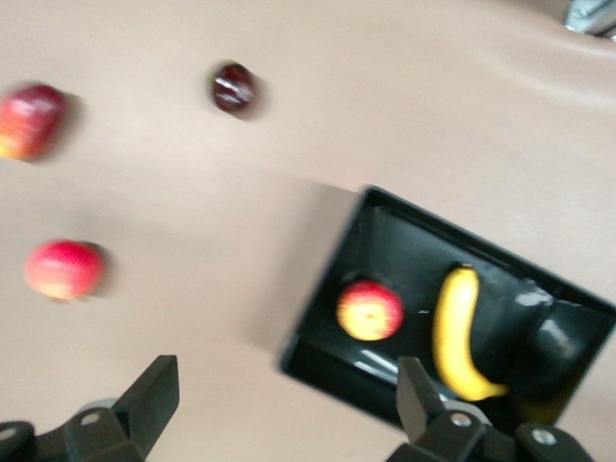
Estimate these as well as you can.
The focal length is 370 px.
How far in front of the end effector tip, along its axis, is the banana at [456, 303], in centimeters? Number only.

31.1

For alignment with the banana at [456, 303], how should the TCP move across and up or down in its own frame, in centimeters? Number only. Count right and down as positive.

(+19.7, +5.3)

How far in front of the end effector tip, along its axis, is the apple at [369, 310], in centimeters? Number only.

28.6

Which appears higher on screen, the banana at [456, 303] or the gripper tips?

the banana at [456, 303]

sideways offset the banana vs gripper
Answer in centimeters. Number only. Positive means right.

+19.7

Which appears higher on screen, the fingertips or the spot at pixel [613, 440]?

the fingertips

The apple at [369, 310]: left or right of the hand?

right

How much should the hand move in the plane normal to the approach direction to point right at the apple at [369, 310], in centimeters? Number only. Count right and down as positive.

(+8.0, +5.5)

